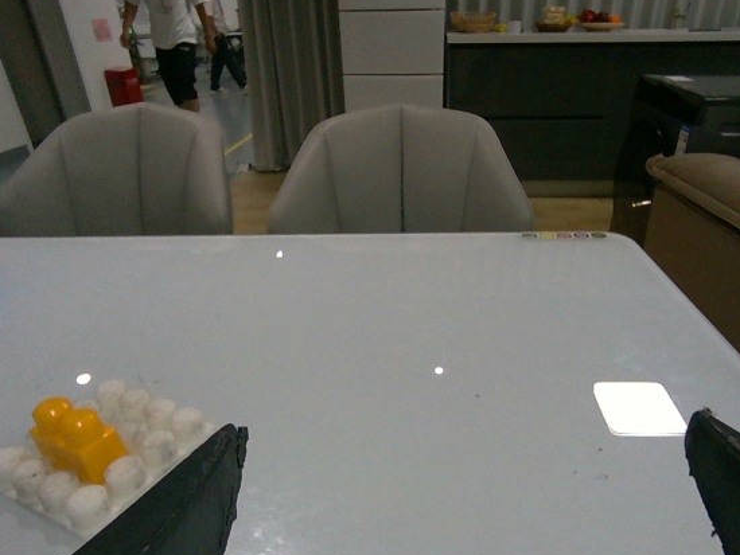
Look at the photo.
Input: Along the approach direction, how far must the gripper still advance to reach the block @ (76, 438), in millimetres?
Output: About 212 mm.
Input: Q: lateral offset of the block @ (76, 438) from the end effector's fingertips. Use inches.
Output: Looks like 9.6 in to the left.
